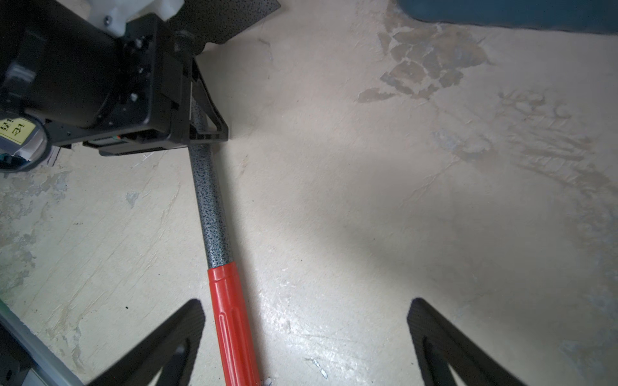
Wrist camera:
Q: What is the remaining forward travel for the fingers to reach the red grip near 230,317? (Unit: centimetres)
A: around 5.9 cm
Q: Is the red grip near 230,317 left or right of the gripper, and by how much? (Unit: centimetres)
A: 6.6 cm to the left
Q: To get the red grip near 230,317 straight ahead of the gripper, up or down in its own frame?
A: down
